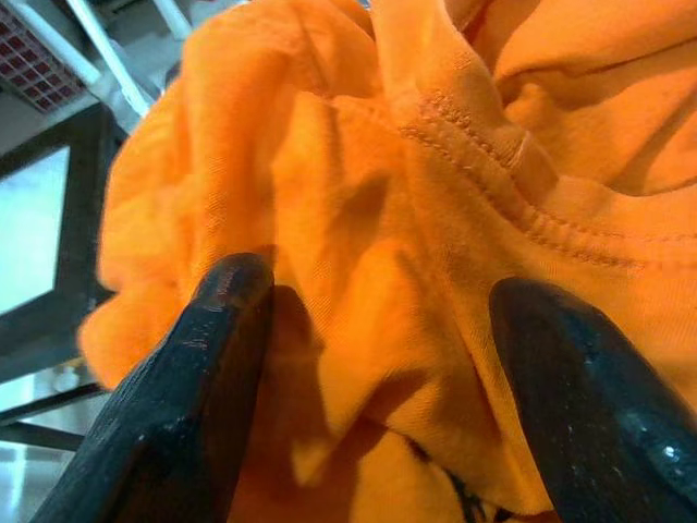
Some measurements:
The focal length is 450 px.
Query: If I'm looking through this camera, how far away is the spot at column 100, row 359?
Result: about 10.6 centimetres
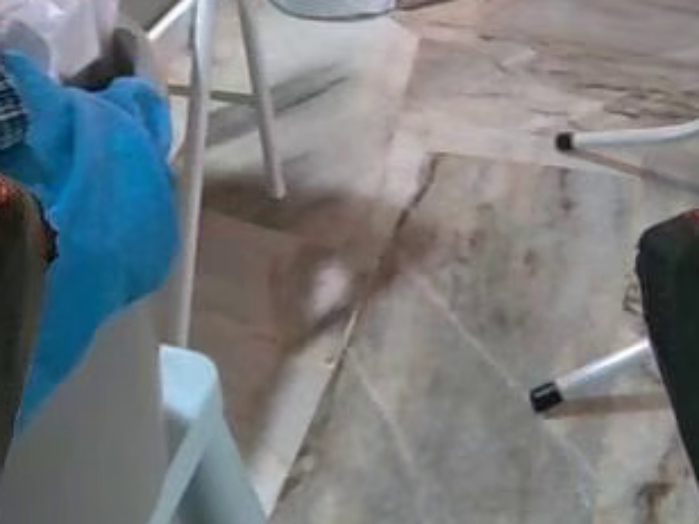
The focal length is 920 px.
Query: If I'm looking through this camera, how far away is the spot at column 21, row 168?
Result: about 32.7 centimetres
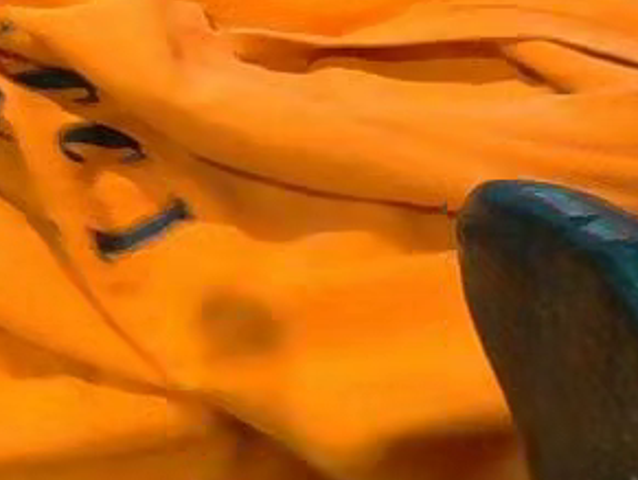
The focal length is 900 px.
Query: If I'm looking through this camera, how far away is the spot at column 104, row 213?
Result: about 20.9 centimetres
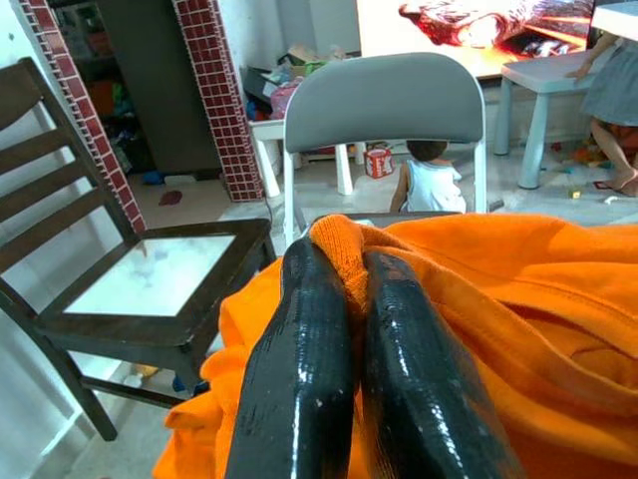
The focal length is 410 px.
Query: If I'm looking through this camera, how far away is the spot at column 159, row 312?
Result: about 75.4 centimetres
